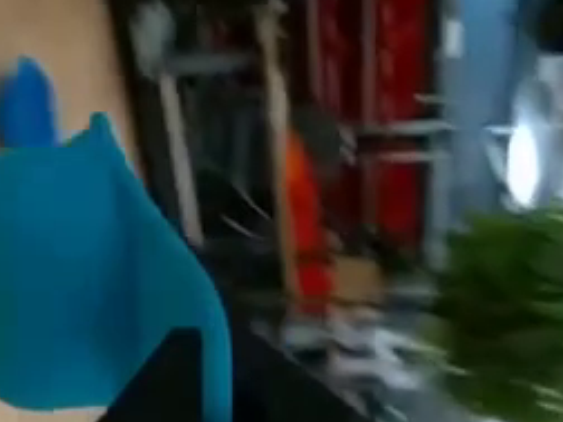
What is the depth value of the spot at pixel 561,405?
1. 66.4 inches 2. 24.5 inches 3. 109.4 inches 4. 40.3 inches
2.
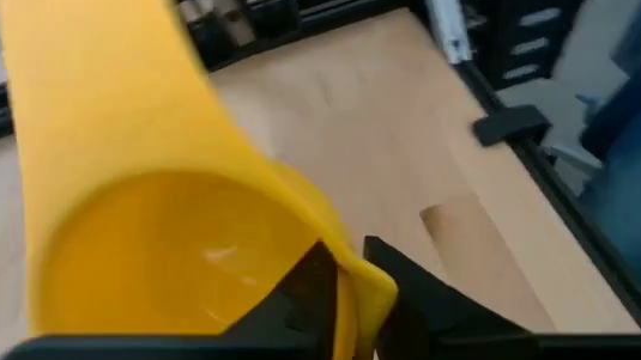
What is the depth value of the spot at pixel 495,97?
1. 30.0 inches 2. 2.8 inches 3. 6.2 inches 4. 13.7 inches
4.
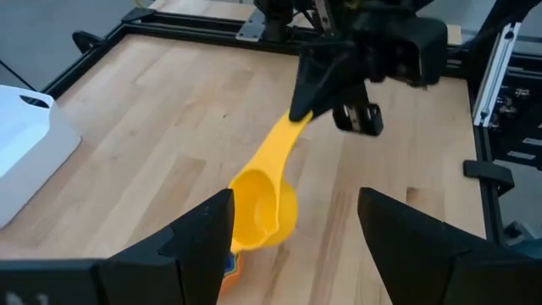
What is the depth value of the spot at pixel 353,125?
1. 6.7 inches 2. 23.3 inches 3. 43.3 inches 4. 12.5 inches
4.
